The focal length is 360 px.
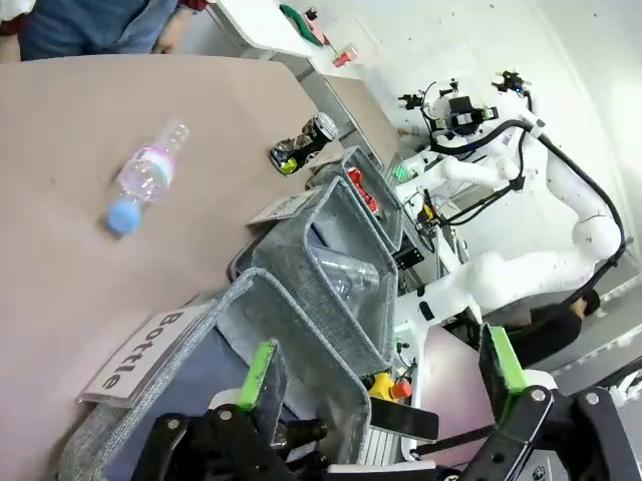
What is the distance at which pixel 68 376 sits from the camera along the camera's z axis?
25.8cm

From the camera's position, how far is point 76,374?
0.267 m

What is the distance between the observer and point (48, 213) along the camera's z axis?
0.325m

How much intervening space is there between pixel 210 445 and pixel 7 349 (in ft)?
0.861

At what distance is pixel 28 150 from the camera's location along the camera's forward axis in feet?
1.057

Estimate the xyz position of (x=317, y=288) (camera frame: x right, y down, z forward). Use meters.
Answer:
(0.006, 0.048, 0.435)

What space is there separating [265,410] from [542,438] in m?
0.088

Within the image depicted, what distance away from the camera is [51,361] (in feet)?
0.828

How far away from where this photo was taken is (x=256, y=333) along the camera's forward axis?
1.385ft

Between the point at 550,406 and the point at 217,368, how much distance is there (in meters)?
0.372

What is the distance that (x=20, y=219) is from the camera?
28.4cm

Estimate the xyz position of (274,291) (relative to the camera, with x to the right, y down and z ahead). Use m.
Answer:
(-0.042, 0.047, 0.395)

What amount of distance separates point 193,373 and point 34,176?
287mm

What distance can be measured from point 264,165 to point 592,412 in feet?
2.281

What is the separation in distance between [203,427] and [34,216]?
34.7 centimetres

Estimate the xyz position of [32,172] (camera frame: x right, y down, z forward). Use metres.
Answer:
(-0.317, -0.085, 0.319)

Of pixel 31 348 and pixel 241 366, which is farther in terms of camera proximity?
pixel 241 366

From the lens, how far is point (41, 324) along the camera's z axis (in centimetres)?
26.4

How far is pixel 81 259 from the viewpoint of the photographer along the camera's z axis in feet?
1.145
